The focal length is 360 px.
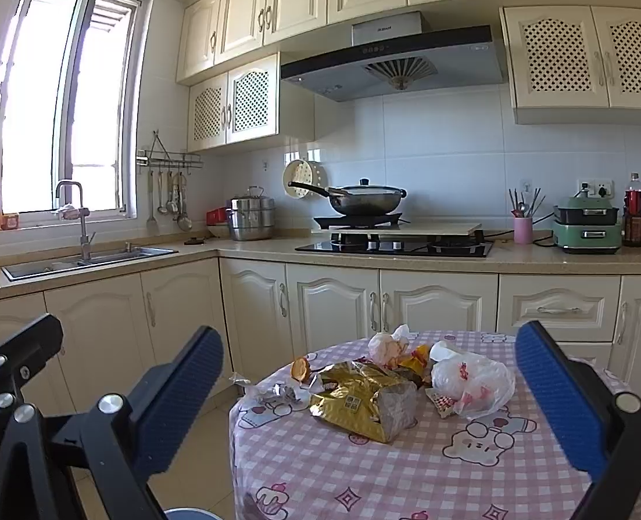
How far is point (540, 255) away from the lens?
105.6cm

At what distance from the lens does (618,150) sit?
111.7cm

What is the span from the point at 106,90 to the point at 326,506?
2256 mm

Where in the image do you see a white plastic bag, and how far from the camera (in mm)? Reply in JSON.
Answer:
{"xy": [472, 378], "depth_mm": 439}

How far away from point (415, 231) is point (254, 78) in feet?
3.98

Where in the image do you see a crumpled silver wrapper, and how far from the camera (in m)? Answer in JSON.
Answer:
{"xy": [278, 394], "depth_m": 0.516}

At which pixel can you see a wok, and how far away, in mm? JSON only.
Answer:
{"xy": [365, 198], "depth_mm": 1461}

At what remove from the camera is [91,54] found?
1521 mm

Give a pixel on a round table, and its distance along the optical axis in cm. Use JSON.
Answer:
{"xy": [423, 494], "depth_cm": 29.4}

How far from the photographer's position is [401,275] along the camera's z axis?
1.19 metres

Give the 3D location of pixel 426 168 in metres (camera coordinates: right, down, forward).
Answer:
(0.509, -0.443, 1.636)

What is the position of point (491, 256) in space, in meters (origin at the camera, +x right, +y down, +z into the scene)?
(0.572, -0.003, 1.113)

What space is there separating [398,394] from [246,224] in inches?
64.47

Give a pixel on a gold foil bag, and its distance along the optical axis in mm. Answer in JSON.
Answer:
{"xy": [365, 398], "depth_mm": 442}

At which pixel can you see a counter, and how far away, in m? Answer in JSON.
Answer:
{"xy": [539, 260], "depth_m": 0.974}

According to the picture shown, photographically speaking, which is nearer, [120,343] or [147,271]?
[120,343]

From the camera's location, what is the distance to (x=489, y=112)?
1426mm

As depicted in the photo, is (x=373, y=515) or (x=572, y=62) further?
(x=572, y=62)

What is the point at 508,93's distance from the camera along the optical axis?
1355 mm

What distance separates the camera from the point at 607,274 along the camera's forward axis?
2.684ft

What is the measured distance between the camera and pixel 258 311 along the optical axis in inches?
62.24

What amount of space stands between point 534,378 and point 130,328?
57.11 inches

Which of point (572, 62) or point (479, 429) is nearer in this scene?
point (479, 429)
